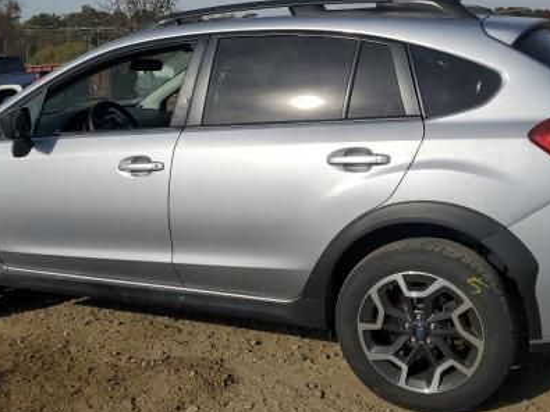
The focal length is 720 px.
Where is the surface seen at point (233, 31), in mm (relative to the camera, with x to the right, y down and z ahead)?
(-204, -852, 3515)

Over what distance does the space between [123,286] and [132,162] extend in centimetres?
68

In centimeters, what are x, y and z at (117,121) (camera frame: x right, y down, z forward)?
(-91, -49, 414)

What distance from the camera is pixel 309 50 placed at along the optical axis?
3.33 metres

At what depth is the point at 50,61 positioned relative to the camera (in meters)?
36.8

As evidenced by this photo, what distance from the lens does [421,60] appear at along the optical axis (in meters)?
3.12

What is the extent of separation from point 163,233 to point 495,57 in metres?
1.72

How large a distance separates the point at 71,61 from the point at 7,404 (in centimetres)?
180

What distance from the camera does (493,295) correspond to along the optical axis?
114 inches

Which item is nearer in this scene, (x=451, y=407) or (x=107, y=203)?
(x=451, y=407)

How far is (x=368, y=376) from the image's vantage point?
10.5 feet

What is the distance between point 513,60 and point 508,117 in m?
0.26

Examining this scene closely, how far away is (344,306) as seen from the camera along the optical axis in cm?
318

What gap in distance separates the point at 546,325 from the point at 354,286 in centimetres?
79

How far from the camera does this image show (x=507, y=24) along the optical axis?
322cm

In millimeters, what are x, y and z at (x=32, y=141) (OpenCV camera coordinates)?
(-1311, -350, 3856)

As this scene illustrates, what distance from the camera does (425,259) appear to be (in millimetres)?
2985

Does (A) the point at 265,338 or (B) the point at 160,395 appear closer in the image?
(B) the point at 160,395

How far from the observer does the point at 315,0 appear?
3571 mm

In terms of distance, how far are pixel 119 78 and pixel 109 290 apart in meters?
1.25

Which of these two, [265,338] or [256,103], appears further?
[265,338]
